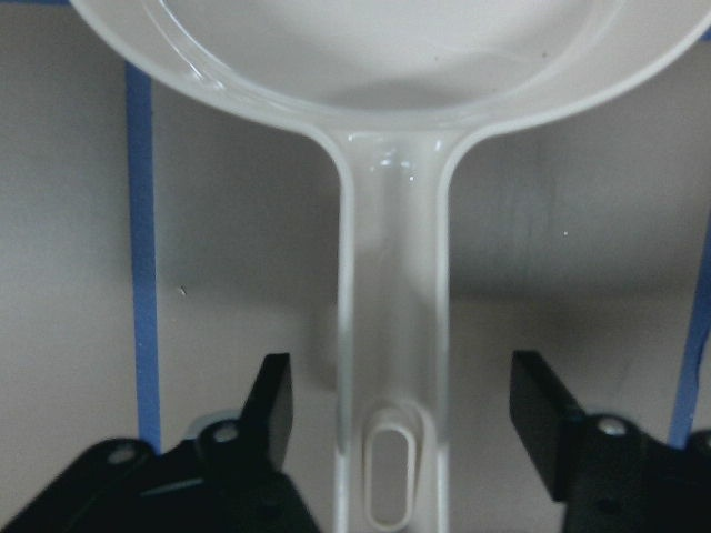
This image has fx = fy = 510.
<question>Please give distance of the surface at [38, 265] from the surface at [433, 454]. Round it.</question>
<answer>I get 18 cm.</answer>
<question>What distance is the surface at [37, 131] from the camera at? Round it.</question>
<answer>Looks like 21 cm.</answer>
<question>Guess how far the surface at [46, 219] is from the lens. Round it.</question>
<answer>Close to 22 cm.</answer>
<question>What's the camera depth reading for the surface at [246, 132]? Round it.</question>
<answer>Around 21 cm.</answer>
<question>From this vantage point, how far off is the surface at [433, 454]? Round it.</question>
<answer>The depth is 16 cm.</answer>
